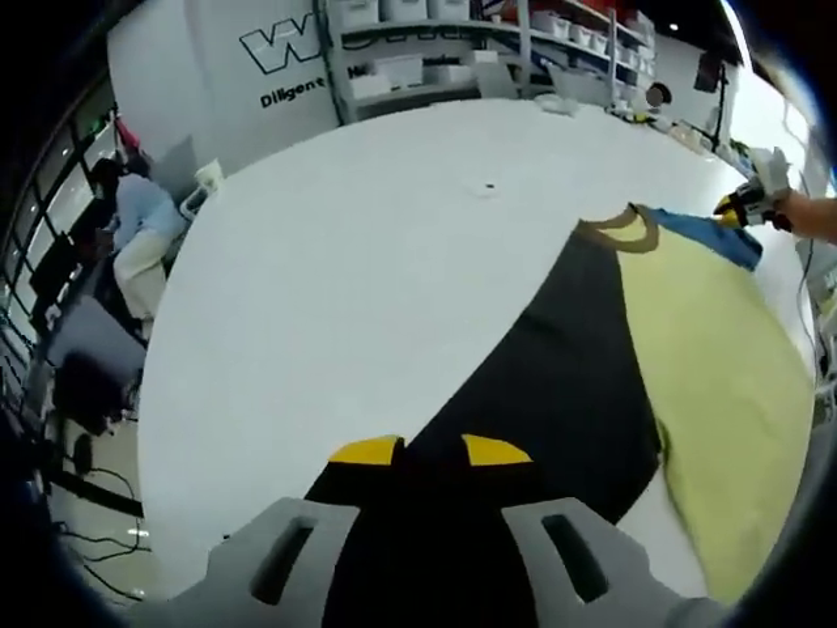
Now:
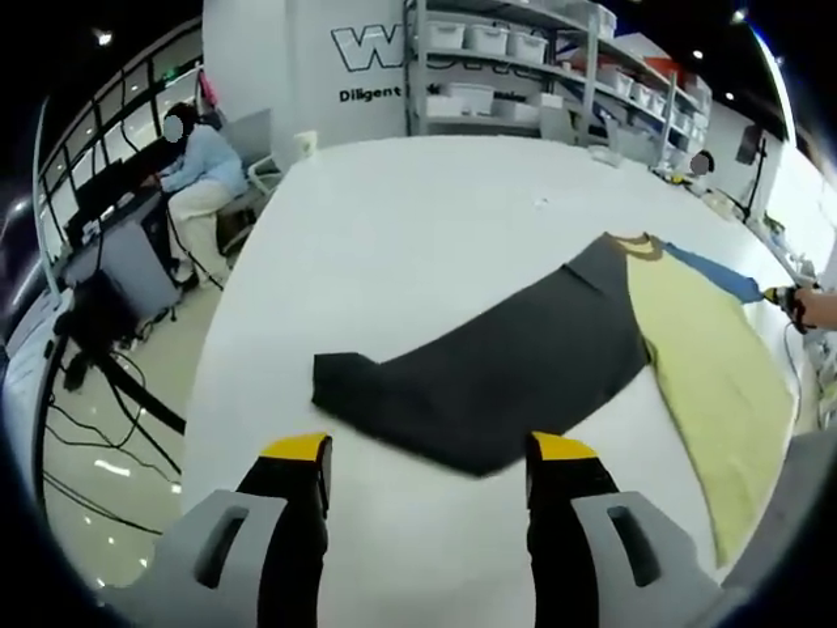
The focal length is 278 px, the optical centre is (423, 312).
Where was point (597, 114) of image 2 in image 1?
[537, 63]
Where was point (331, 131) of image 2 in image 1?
[258, 141]
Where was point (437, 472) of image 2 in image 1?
out of view
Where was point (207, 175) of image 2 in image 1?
[143, 226]
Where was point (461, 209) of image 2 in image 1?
[371, 235]
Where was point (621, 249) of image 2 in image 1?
[608, 242]
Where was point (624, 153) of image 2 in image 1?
[576, 98]
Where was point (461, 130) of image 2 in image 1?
[392, 107]
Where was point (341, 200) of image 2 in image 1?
[235, 255]
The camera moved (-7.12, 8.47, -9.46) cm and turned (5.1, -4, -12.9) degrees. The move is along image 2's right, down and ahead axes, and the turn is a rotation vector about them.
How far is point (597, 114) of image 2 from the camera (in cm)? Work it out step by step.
Same point in image 1: (537, 63)
Lens distortion: too large to triangulate
Estimated depth ≈ 218.6 cm
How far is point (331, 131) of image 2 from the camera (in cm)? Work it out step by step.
Same point in image 1: (258, 141)
Lens distortion: too large to triangulate
Estimated depth ≈ 192.9 cm
